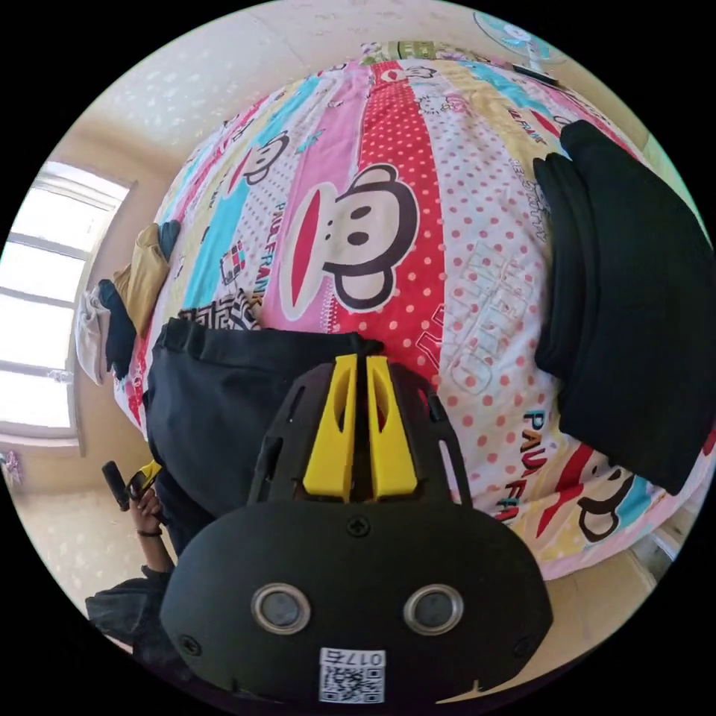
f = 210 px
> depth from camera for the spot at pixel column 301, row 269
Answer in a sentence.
The z-distance from the camera to the spot at pixel column 301, row 269 is 22.9 centimetres.
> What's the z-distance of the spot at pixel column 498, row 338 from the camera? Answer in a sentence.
Relative to the camera, the spot at pixel column 498, row 338 sits at a depth of 14.8 centimetres.
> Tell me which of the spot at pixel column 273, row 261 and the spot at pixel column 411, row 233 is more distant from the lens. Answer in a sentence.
Ranking the spot at pixel column 273, row 261 and the spot at pixel column 411, row 233 by depth, the farther comes out as the spot at pixel column 273, row 261.
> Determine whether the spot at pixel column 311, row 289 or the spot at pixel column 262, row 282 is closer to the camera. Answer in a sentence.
Of the spot at pixel column 311, row 289 and the spot at pixel column 262, row 282, the shallower in depth is the spot at pixel column 311, row 289.
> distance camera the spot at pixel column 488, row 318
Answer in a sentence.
The spot at pixel column 488, row 318 is at a depth of 15.3 centimetres.
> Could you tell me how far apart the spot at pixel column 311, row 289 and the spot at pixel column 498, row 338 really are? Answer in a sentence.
In the real scene, the spot at pixel column 311, row 289 and the spot at pixel column 498, row 338 are separated by 19.2 centimetres, point to point.
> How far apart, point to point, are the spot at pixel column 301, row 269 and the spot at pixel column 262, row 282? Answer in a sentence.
The distance of the spot at pixel column 301, row 269 from the spot at pixel column 262, row 282 is about 6.8 centimetres.
